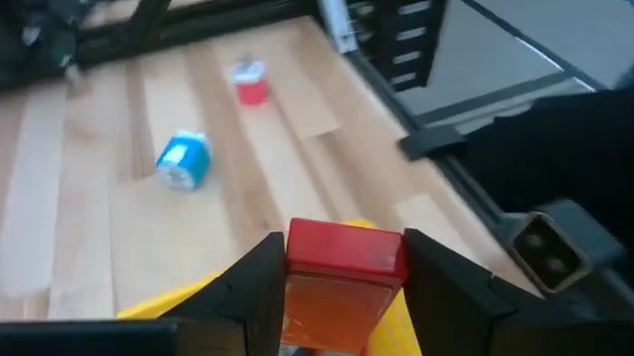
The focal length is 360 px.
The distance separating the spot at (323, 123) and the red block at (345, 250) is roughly 0.272 m.
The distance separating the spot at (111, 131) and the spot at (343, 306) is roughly 0.351 m.
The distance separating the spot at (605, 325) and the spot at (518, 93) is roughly 2.057 m.
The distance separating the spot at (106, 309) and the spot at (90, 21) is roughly 0.424 m.
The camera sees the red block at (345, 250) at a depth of 0.103 m.
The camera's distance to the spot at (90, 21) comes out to 0.489 m.
